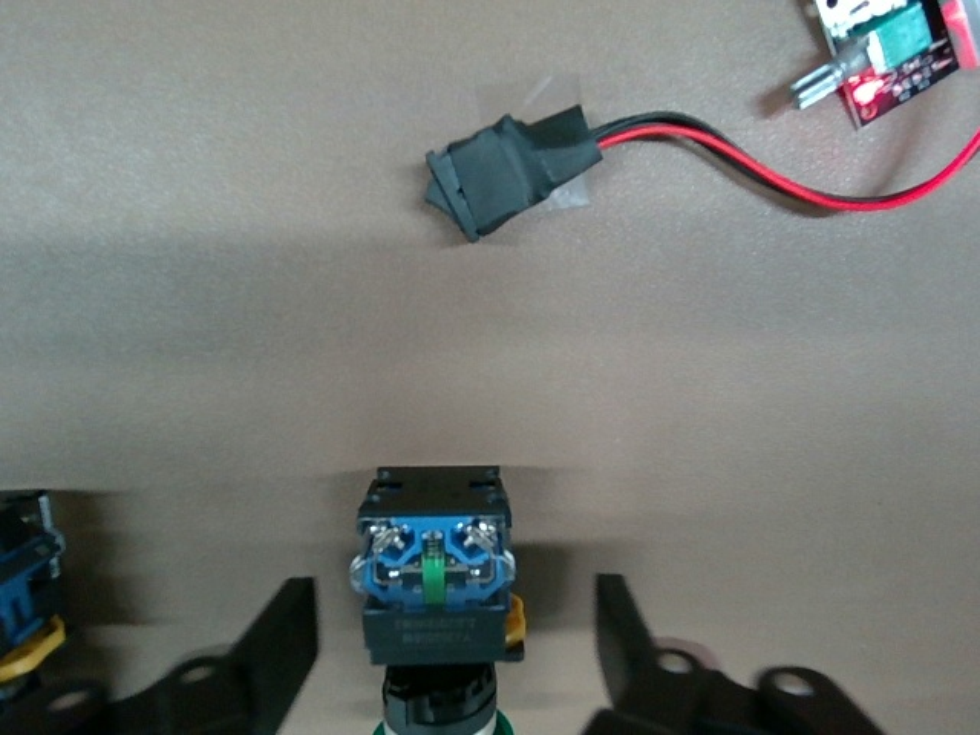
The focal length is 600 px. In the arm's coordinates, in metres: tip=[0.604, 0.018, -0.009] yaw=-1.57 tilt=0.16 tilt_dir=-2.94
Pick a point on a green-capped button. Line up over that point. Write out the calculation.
Green-capped button: at (437, 574)
Where the gripper would land: (457, 598)
Error right in the picture ≈ -0.003 m
Error up in the picture ≈ 0.023 m
Picture right, in the arm's axes = (cos(yaw), sin(yaw)) = (cos(-1.57), sin(-1.57)) = (0.001, -1.000)
Picture up, in the arm's axes = (-sin(yaw), cos(yaw)) = (1.000, 0.001)
Move = error right × picture right + error up × picture up = -0.003 × (0.001, -1.000) + 0.023 × (1.000, 0.001) = (0.023, 0.003) m
Goal = tip + move = (0.604, 0.018) + (0.023, 0.003) = (0.627, 0.021) m
Length of the move = √(0.023² + 0.003²) = 0.023 m
Lined up before the move (within 0.02 m)? 0.023 ≥ 0.02, so no
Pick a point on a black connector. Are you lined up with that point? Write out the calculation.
Black connector: at (506, 155)
Where the gripper would land: (457, 598)
Error right in the picture ≈ 0.015 m
Error up in the picture ≈ 0.114 m
Picture right, in the arm's axes = (cos(yaw), sin(yaw)) = (cos(-1.57), sin(-1.57)) = (0.001, -1.000)
Picture up, in the arm's axes = (-sin(yaw), cos(yaw)) = (1.000, 0.001)
Move = error right × picture right + error up × picture up = 0.015 × (0.001, -1.000) + 0.114 × (1.000, 0.001) = (0.114, -0.015) m
Goal = tip + move = (0.604, 0.018) + (0.114, -0.015) = (0.718, 0.003) m
Length of the move = √(0.114² + (-0.015)²) = 0.115 m
Lined up (within 0.02 m)? 0.115 ≥ 0.02, so no
